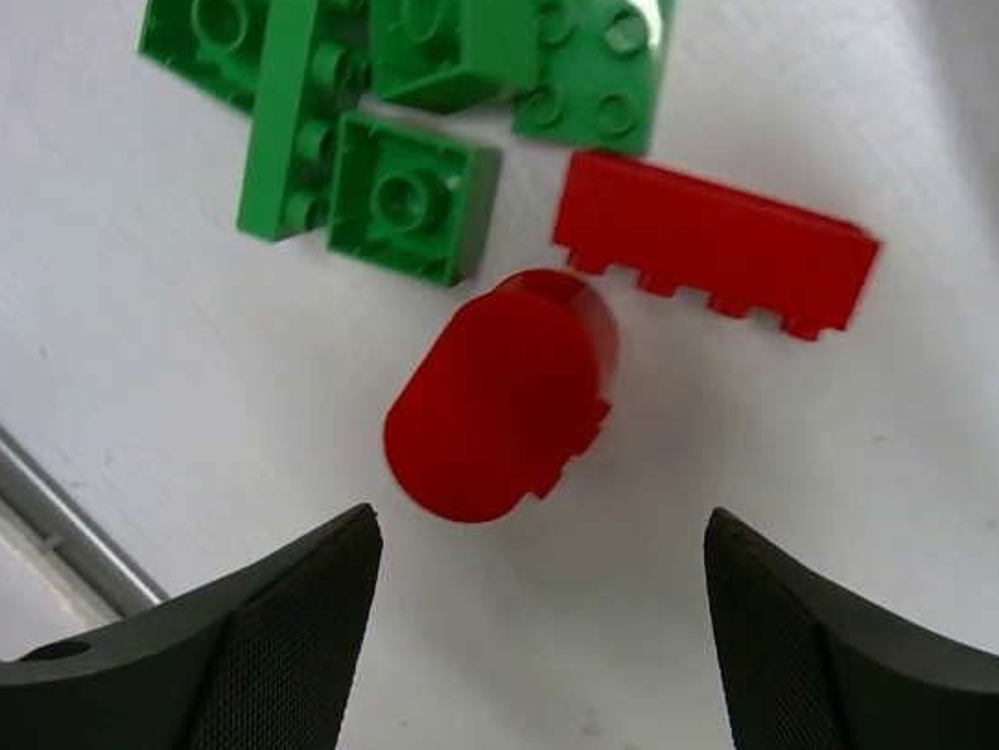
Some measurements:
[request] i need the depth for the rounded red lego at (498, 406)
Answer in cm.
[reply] 16.6 centimetres
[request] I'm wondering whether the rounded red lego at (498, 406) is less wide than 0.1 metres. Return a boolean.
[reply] True
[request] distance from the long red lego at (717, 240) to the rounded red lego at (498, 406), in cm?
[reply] 6.0 centimetres
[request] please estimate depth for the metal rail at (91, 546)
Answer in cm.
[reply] 25.3 centimetres
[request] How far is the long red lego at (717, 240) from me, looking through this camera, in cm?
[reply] 14.4 centimetres
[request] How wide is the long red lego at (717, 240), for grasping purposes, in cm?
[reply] 2.1 centimetres
